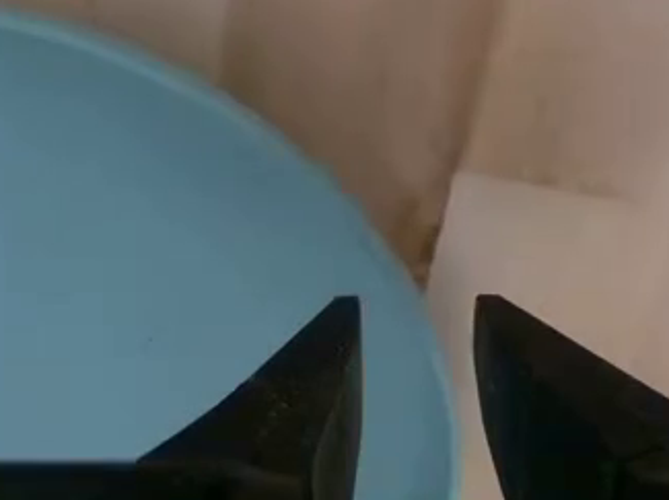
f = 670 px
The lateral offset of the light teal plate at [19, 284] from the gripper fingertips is 8 centimeters left.
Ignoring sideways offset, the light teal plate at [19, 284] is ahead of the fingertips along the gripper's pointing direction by 3 centimeters.
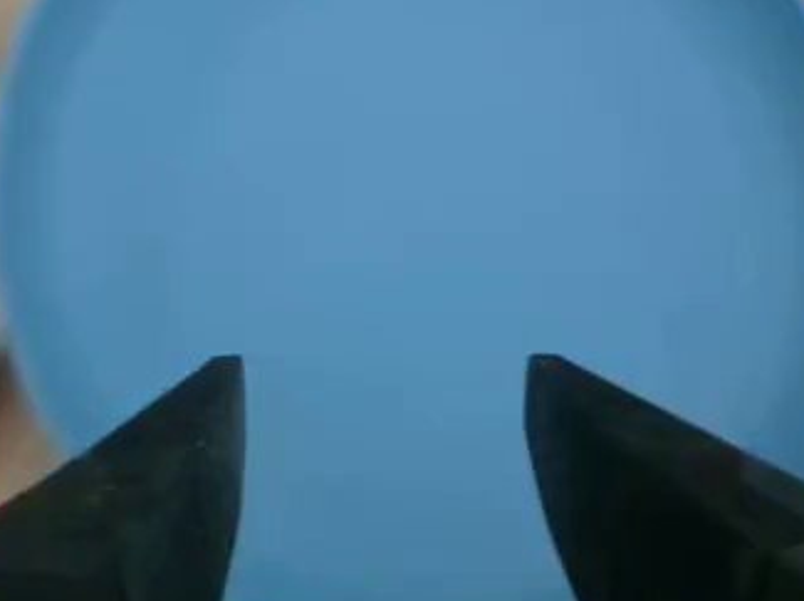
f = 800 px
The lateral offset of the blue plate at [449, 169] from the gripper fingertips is 2 centimeters right.
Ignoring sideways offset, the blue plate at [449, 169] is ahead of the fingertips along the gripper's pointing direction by 10 centimeters.
